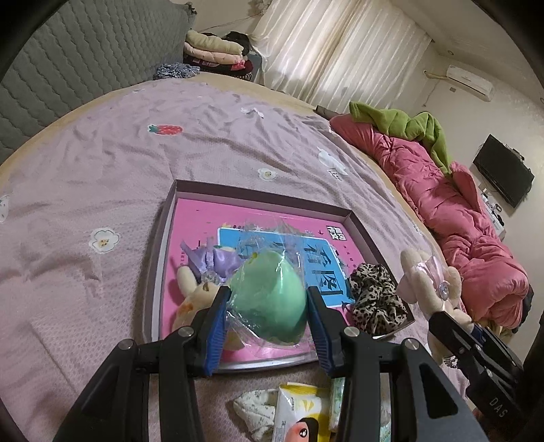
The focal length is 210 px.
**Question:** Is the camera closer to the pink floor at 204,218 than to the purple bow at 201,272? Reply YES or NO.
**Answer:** NO

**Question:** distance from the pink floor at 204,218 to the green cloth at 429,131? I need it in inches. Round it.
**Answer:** 47in or so.

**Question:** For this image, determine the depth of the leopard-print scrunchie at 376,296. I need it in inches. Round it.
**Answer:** The depth is 9in.

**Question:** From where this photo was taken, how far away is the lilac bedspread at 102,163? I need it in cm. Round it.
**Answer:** Close to 23cm.

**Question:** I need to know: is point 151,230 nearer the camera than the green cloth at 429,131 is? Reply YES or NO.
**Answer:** YES

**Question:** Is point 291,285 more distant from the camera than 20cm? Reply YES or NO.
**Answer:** NO

